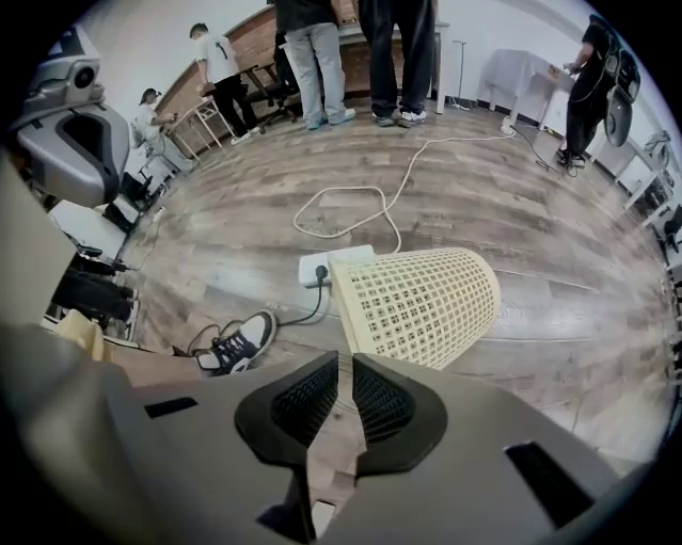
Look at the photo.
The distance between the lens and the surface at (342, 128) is 94.3 cm.
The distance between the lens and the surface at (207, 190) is 107.1 cm.
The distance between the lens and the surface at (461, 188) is 50.9 cm.
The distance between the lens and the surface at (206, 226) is 79.7 cm.
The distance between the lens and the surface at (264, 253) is 57.6 cm.
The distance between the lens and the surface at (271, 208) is 68.5 cm.
